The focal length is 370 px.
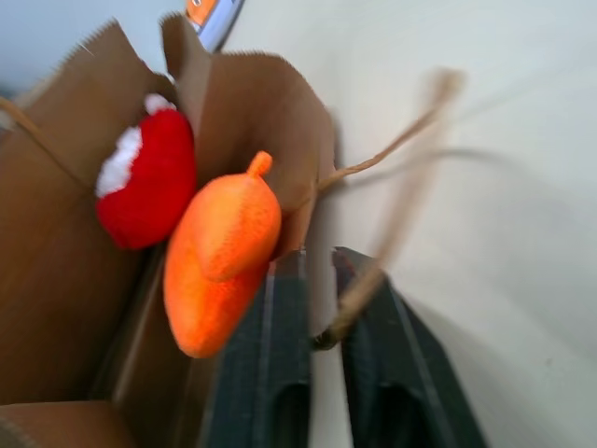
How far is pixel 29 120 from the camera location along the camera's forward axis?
0.479ft

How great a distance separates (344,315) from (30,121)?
15.0 cm

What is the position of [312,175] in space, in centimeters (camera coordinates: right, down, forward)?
(1.0, -2.3, 17.8)

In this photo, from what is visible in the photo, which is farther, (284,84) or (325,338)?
(284,84)

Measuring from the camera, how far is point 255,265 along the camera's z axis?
13.1 centimetres

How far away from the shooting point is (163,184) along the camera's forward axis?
0.550 ft

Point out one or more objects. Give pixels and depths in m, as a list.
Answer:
- red-and-white plush toy (145,182): 0.166 m
- orange plush toy (222,253): 0.126 m

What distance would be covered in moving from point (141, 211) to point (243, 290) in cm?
6.8

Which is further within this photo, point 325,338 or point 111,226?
point 111,226

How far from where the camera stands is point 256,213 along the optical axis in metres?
0.136

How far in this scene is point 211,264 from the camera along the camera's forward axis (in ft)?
0.409

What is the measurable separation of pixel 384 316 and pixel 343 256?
0.070 feet

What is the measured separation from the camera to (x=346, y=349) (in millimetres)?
68

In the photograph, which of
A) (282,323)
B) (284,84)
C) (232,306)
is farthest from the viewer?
(284,84)

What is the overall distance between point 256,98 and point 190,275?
9.4cm

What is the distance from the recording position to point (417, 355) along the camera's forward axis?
0.205 ft

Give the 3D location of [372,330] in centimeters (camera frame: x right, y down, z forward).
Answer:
(1.4, 1.9, 6.4)

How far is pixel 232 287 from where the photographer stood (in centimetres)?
12.9
